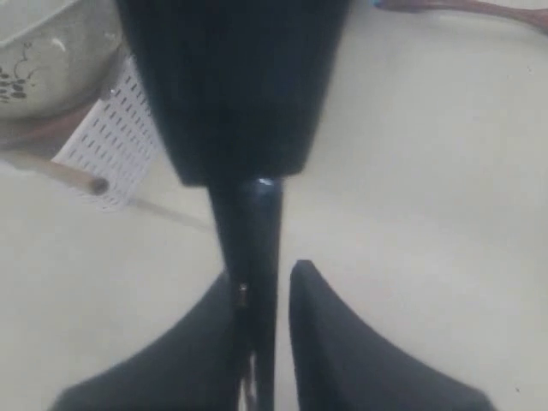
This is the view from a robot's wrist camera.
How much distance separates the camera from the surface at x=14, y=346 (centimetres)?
Maybe 29.7 centimetres.

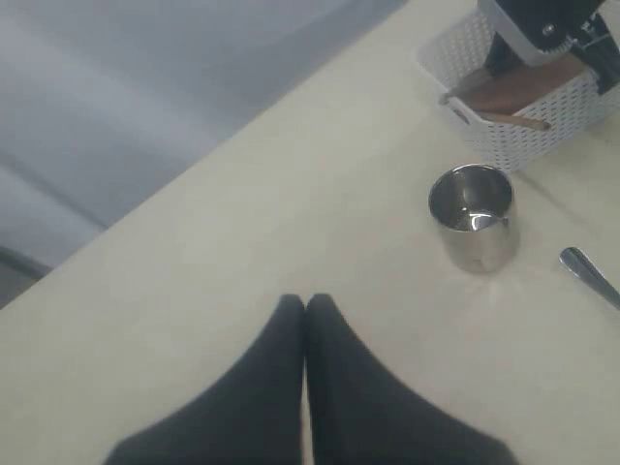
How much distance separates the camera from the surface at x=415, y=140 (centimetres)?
Maybe 52.3 centimetres.

